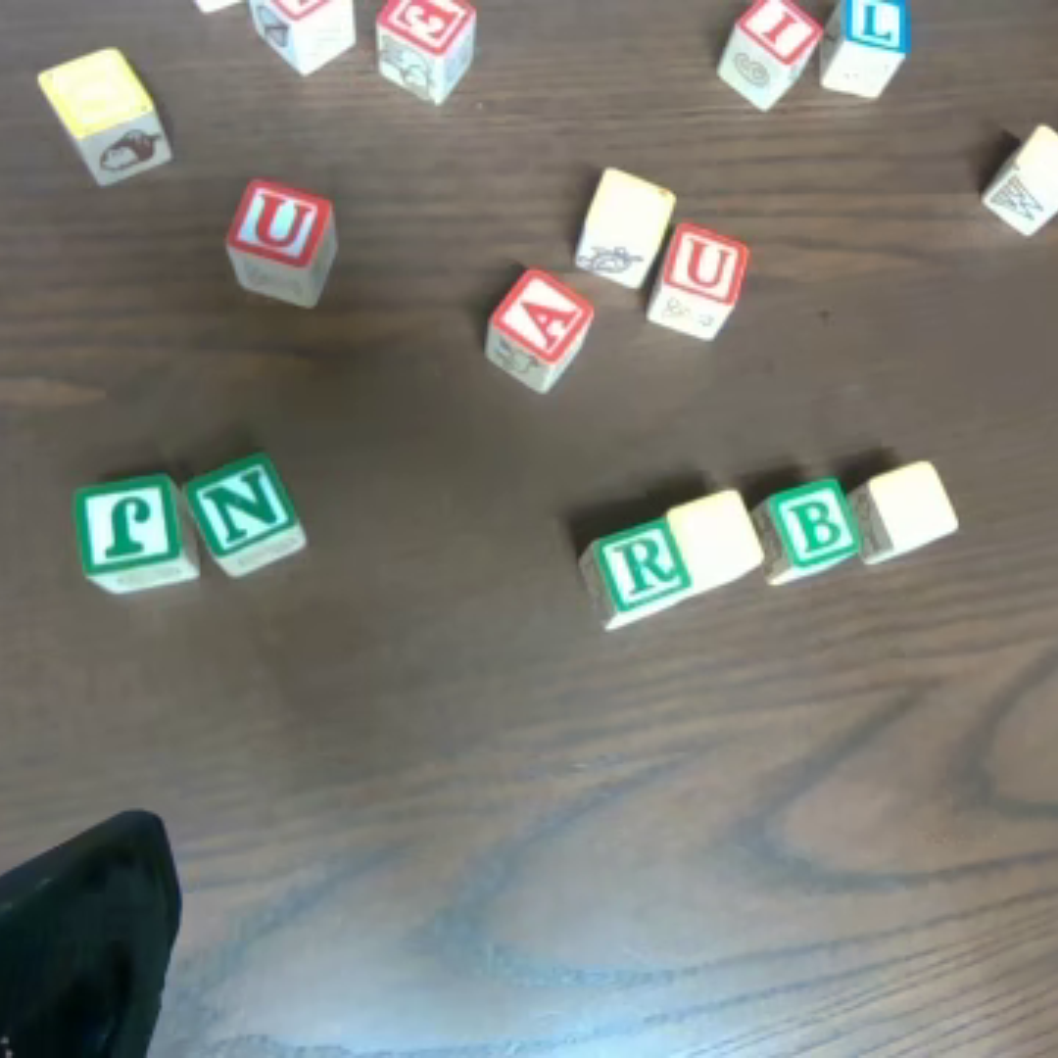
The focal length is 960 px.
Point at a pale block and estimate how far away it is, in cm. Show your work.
Position in the image: (703, 263)
Opposite edges: (684, 330), (716, 233)
Size in pixels = √((716 − 684)² + (330 − 233)²) = 102 px
Physical size ≈ 4.0 cm
Distance from the camera = focal length × physical size ÷ size in pixels = 960 × 4.0 ÷ 102 = 37.6 cm
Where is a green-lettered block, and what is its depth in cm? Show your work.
Position in the image: (242, 509)
Opposite edges: (223, 467), (266, 564)
Size in pixels = √((266 − 223)² + (564 − 467)²) = 106 px
Physical size ≈ 3.5 cm
Distance from the camera = focal length × physical size ÷ size in pixels = 960 × 3.5 ÷ 106 = 31.7 cm
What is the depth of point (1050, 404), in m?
0.432
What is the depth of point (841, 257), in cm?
42.9
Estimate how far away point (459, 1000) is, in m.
0.321
